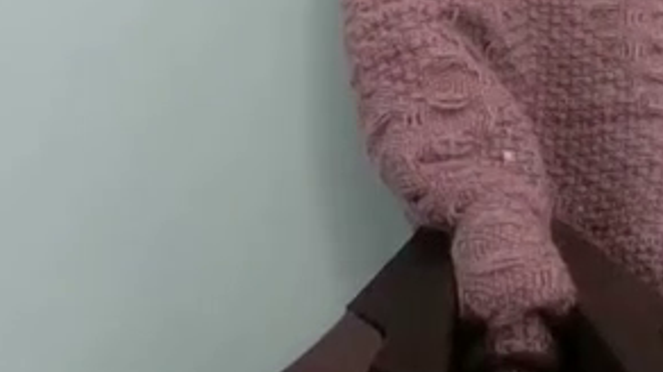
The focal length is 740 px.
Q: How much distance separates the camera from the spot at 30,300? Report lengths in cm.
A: Roughly 11.5cm from the viewpoint.
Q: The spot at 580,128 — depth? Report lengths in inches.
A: 4.0in, roughly.
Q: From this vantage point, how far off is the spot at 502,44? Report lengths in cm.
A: I'd estimate 10.2cm.
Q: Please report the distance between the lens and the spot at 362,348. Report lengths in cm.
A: The depth is 6.8cm.
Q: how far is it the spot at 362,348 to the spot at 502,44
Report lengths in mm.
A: Looks like 53mm.
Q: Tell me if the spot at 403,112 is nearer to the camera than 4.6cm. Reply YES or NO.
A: NO
